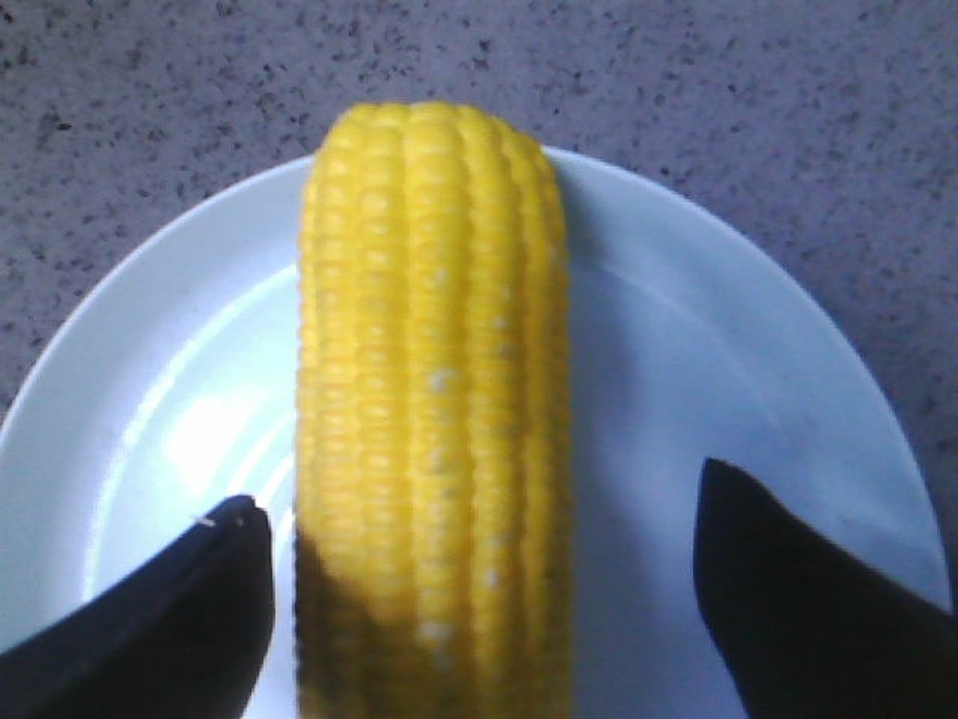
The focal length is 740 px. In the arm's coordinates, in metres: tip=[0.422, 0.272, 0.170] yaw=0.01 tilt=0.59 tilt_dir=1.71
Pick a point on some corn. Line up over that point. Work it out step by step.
Corn: at (434, 590)
Going straight down, the gripper lands at: (493, 544)
Offset right in the picture ≈ -0.009 m
Offset up in the picture ≈ -0.007 m
Picture right, in the arm's axes = (cos(yaw), sin(yaw)) = (cos(0.01), sin(0.01)) = (1.000, 0.010)
Picture up, in the arm's axes = (-sin(yaw), cos(yaw)) = (-0.010, 1.000)
Move = offset right × picture right + offset up × picture up = -0.009 × (1.000, 0.010) + (-0.007) × (-0.010, 1.000) = (-0.009, -0.007) m
Target = tip + move = (0.422, 0.272) + (-0.009, -0.007) = (0.413, 0.265) m
Length of the move = √((-0.009)² + (-0.007)²) = 0.011 m
Already lined up (within 0.02 m)? 0.011 < 0.02, so yes
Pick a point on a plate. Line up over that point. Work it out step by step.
Plate: at (151, 412)
Going straight down, the gripper lands at: (493, 544)
Offset right in the picture ≈ -0.078 m
Offset up in the picture ≈ 0.028 m
Picture right, in the arm's axes = (cos(yaw), sin(yaw)) = (cos(0.01), sin(0.01)) = (1.000, 0.010)
Picture up, in the arm's axes = (-sin(yaw), cos(yaw)) = (-0.010, 1.000)
Move = offset right × picture right + offset up × picture up = -0.078 × (1.000, 0.010) + 0.028 × (-0.010, 1.000) = (-0.078, 0.027) m
Target = tip + move = (0.422, 0.272) + (-0.078, 0.027) = (0.344, 0.299) m
Length of the move = √((-0.078)² + 0.027²) = 0.083 m
Already lined up (within 0.02 m)? 0.083 ≥ 0.02, so no
